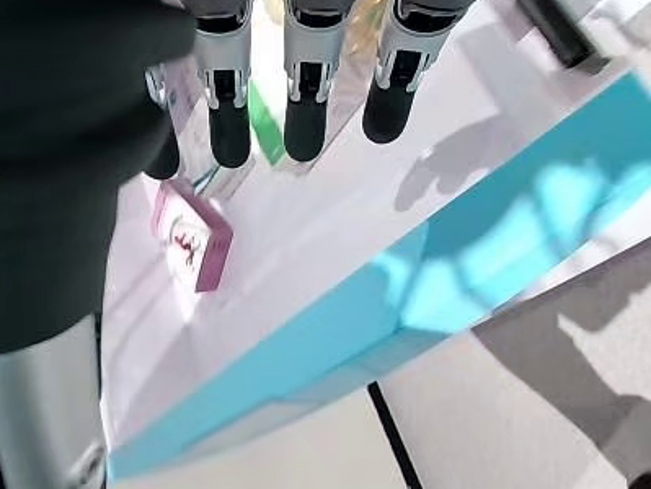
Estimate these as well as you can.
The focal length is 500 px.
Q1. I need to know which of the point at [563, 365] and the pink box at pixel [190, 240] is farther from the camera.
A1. point at [563, 365]

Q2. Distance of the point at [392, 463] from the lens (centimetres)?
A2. 97.4

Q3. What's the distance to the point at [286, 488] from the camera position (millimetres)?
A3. 824

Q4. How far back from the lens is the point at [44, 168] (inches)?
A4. 2.0

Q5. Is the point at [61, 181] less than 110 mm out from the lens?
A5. yes

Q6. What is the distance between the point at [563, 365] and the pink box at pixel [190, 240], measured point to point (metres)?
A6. 0.622

